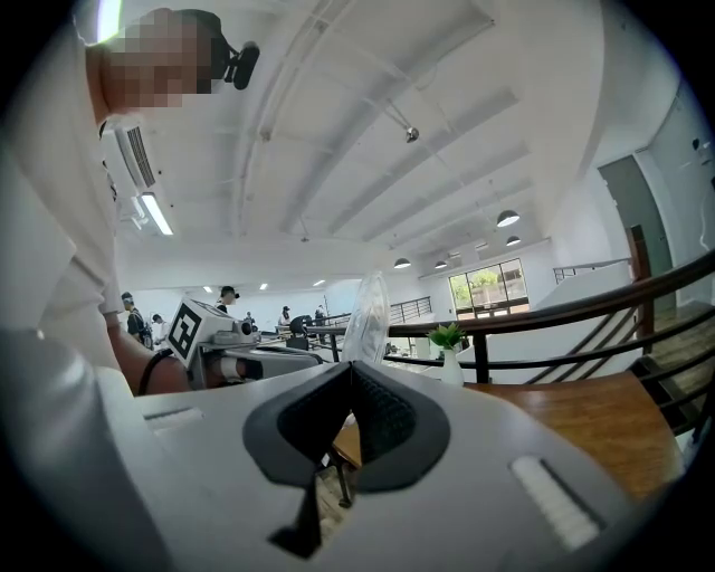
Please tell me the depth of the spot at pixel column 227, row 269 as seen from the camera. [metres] 3.875 metres.
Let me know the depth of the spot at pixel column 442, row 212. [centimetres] 491.8 centimetres.
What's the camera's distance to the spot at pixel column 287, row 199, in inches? 140.1 inches.
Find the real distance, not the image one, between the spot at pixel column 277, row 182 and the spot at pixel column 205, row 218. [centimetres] 194.8 centimetres.
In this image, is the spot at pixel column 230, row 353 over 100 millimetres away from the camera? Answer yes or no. Yes.
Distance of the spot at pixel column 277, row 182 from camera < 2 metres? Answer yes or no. No.
